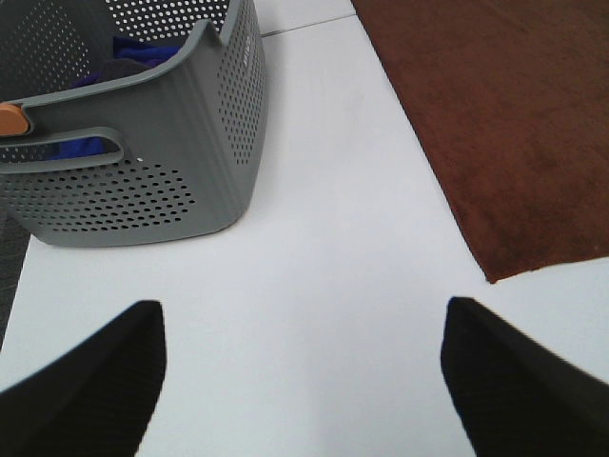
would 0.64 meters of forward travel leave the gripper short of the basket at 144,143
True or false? False
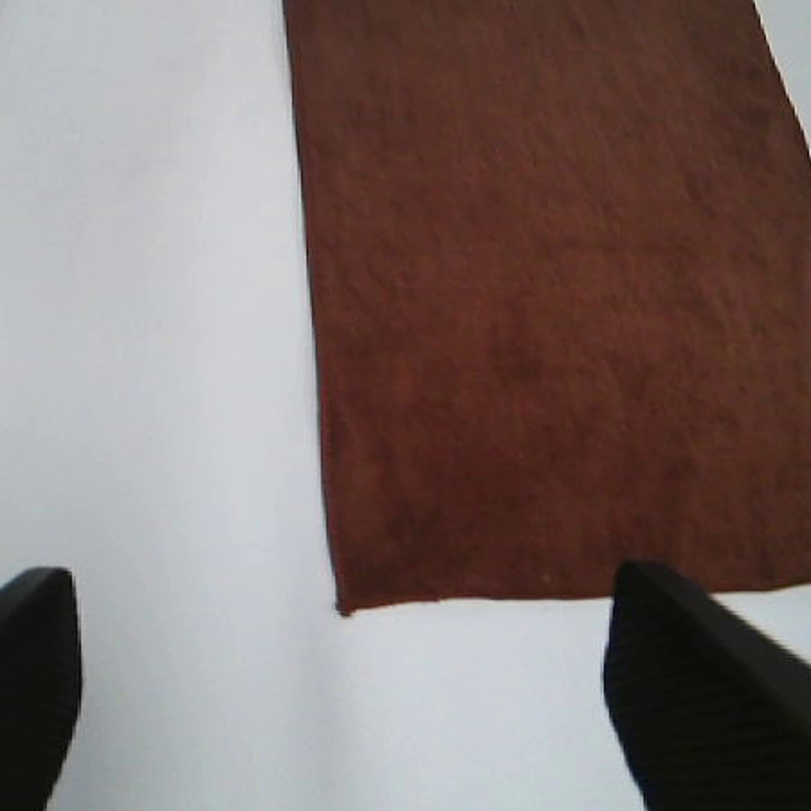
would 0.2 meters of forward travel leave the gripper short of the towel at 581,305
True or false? True
